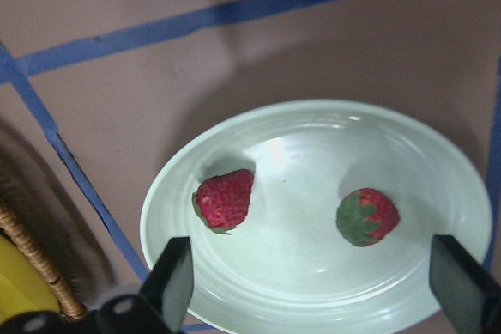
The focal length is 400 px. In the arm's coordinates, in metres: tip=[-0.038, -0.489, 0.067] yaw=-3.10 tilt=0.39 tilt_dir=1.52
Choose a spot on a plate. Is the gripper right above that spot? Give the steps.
Plate: at (283, 281)
Where the gripper would land: (309, 150)
Offset right in the picture ~ -0.016 m
Offset up in the picture ~ -0.109 m
Picture right, in the arm's axes = (cos(yaw), sin(yaw)) = (cos(-3.10), sin(-3.10)) = (-0.999, -0.042)
Picture up, in the arm's axes = (-sin(yaw), cos(yaw)) = (0.042, -0.999)
Move = offset right * picture right + offset up * picture up = -0.016 * (-0.999, -0.042) + (-0.109) * (0.042, -0.999) = (0.011, 0.110) m
Target = tip + move = (-0.038, -0.489) + (0.011, 0.110) = (-0.027, -0.379) m
Distance to move = sqrt(0.011**2 + 0.110**2) = 0.111 m
Lined up (within 0.02 m)? 0.111 >= 0.02, so no
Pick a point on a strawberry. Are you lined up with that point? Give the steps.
Strawberry: at (369, 215)
Where the gripper would land: (309, 150)
Offset right in the picture ~ 0.032 m
Offset up in the picture ~ -0.026 m
Picture right, in the arm's axes = (cos(yaw), sin(yaw)) = (cos(-3.10), sin(-3.10)) = (-0.999, -0.042)
Picture up, in the arm's axes = (-sin(yaw), cos(yaw)) = (0.042, -0.999)
Move = offset right * picture right + offset up * picture up = 0.032 * (-0.999, -0.042) + (-0.026) * (0.042, -0.999) = (-0.033, 0.025) m
Target = tip + move = (-0.038, -0.489) + (-0.033, 0.025) = (-0.071, -0.464) m
Distance to move = sqrt((-0.033)**2 + 0.025**2) = 0.041 m
Lined up (within 0.02 m)? 0.041 >= 0.02, so no
